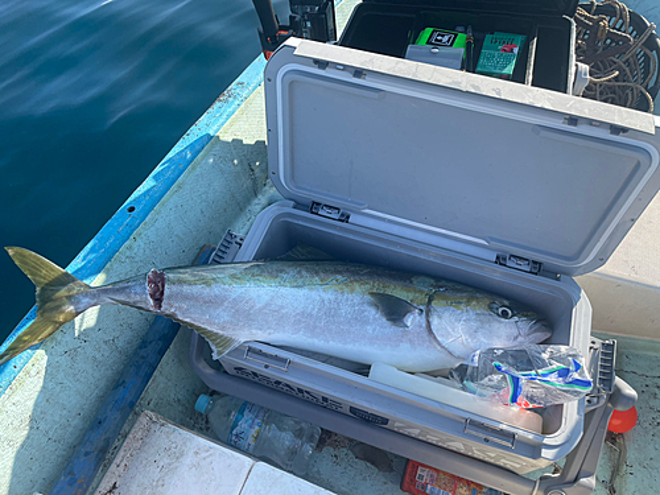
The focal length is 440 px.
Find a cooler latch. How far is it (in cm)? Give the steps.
Location: (519, 263)
Edge pixels: (496, 259), (540, 268)
Size in pixels = sqrt((540 - 496)**2 + (268 - 259)**2) = 45 px
Actual size ~ 8.0 cm
Depth = focal length * actual size / size in pixels = 440 * 8.0 / 45 = 78.2 cm
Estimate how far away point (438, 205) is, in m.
0.772
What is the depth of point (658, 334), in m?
1.001
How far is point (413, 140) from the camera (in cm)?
69.4
